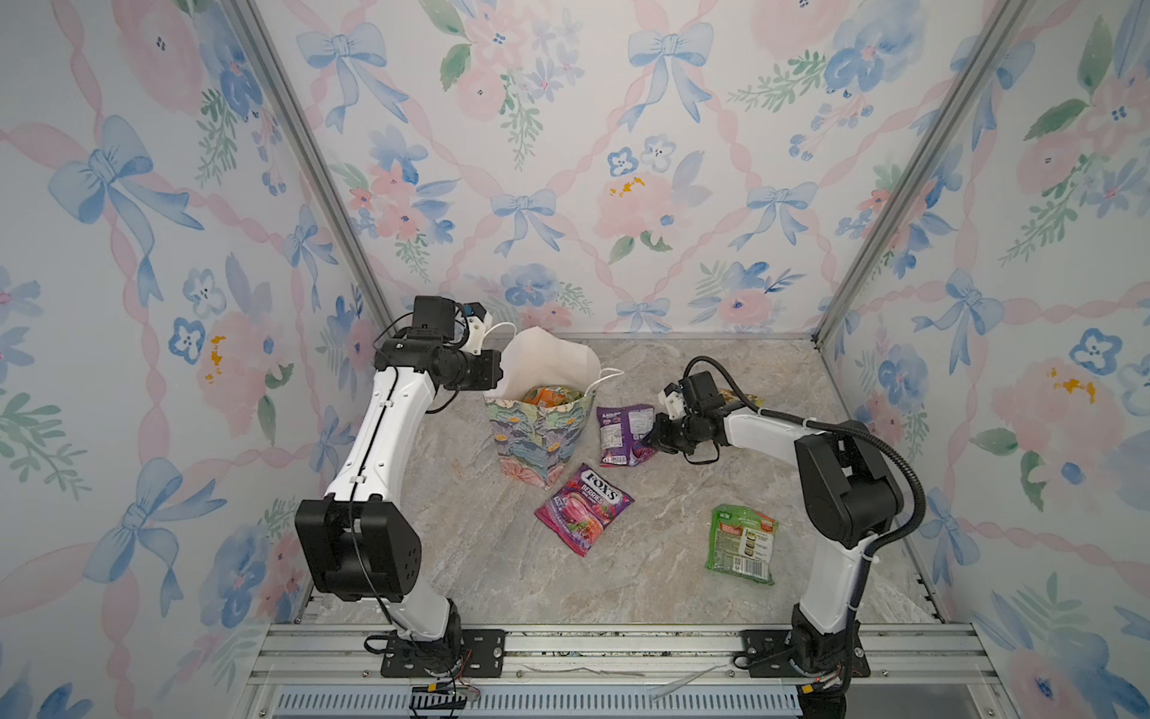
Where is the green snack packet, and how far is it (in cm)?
(743, 540), 87.4 cm
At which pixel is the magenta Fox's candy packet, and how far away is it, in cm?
(577, 515), 88.0 cm
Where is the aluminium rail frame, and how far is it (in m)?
(553, 672), 0.741 m
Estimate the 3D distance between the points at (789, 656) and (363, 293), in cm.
117.3
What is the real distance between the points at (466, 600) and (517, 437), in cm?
30.8
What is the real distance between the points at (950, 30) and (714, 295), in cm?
61.7
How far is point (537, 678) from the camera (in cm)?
73.6
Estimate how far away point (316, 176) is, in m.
0.89
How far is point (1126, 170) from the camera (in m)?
0.56
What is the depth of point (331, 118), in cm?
83.9
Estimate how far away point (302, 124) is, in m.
0.83
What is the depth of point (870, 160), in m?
0.90
